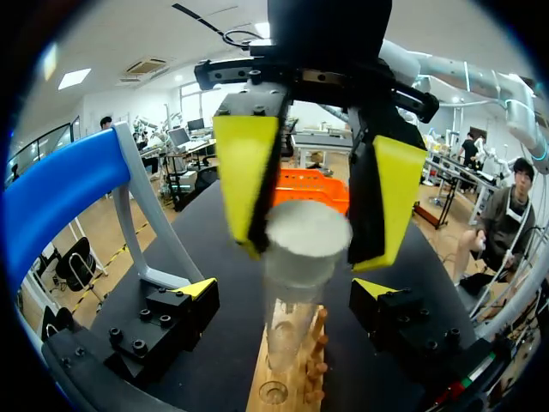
1. what's the real distance the point at (238, 207) to the point at (274, 133)
Give it in centimetres.
3.5 centimeters
2. How far from the camera would you say the point at (368, 278) is (centimetres)?
28.8 centimeters
3. I'd like the distance from the camera to the point at (274, 133). Give it in centimetres.
7.3 centimeters
4. Depth of the point at (168, 122) from the viewer (centimetres)?
220.6 centimeters
5. Distance, the point at (390, 144) to the point at (368, 278) (centimetres)?
28.0 centimeters
